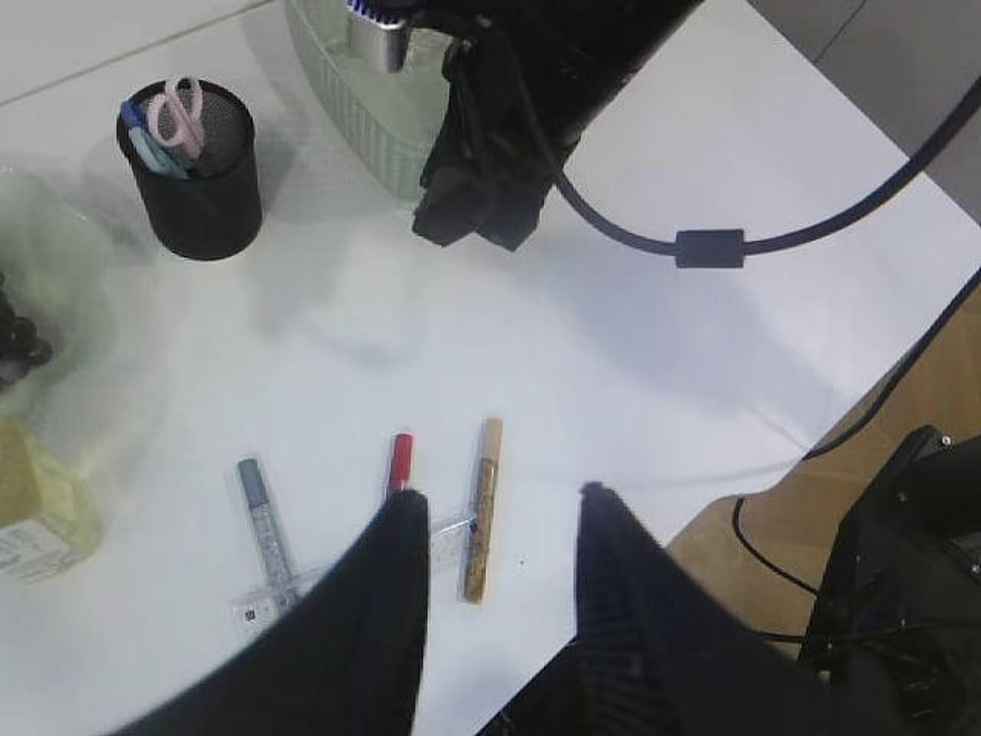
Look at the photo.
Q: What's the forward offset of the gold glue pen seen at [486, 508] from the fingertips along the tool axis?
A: around 35.0cm
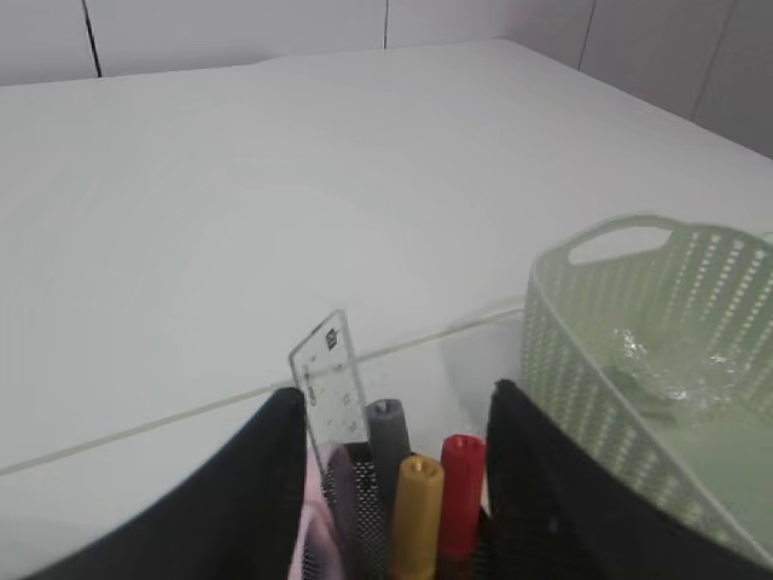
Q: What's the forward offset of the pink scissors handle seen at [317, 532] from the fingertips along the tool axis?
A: around 2.4cm
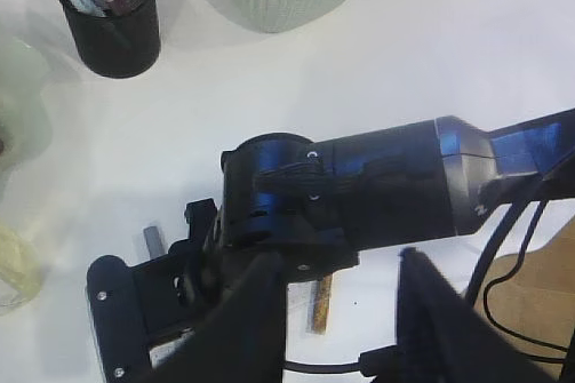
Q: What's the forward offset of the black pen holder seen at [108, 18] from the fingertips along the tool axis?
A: around 38.1cm
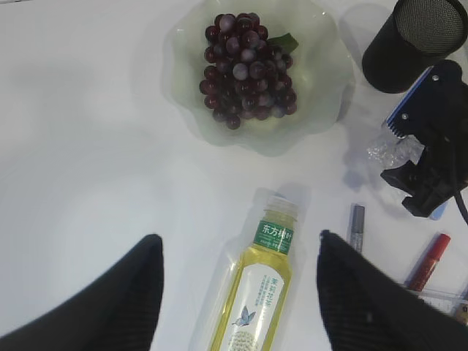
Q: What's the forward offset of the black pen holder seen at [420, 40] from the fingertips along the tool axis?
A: around 32.0cm
